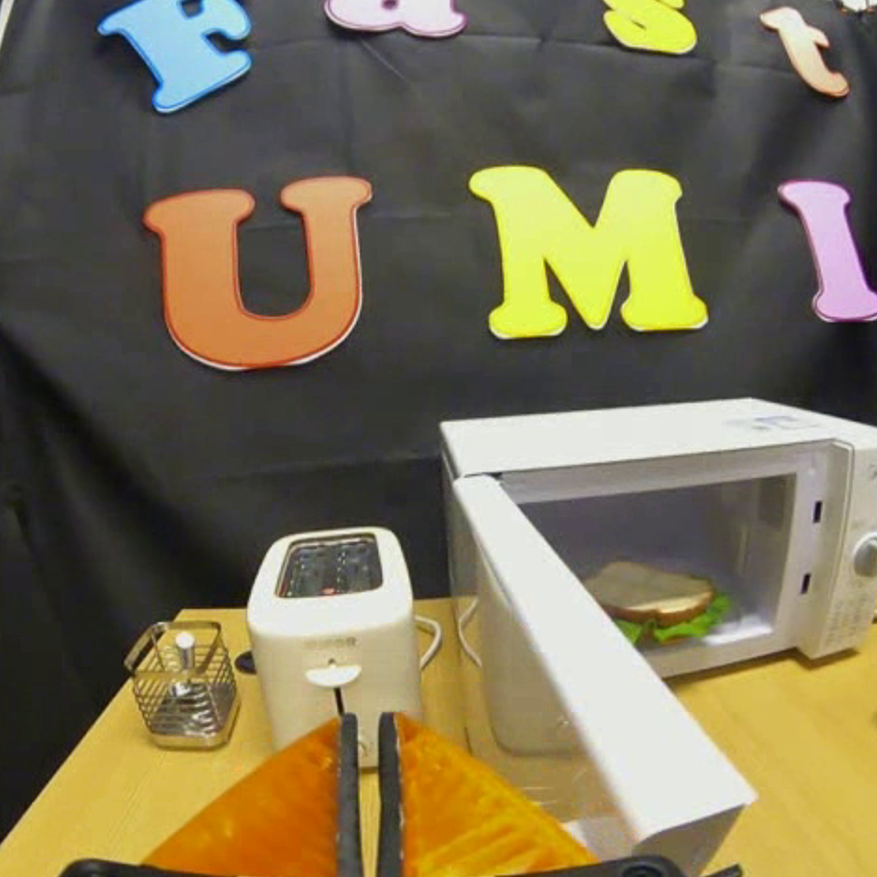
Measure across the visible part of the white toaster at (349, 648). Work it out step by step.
Physical size: about 11.0 cm
Endpoints: (254, 658), (417, 641)
Size in pixels = sqrt((417 - 254)^2 + (658 - 641)^2) = 164 px
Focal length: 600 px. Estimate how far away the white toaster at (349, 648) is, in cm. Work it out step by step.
Depth = focal length * physical size / size in pixels = 600 * 11.0 / 164 = 40.2 cm
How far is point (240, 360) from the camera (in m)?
0.755
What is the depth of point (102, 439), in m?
0.740
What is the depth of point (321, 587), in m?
0.430
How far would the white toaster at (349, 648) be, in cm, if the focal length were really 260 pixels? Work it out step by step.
Depth = focal length * physical size / size in pixels = 260 * 11.0 / 164 = 17.4 cm
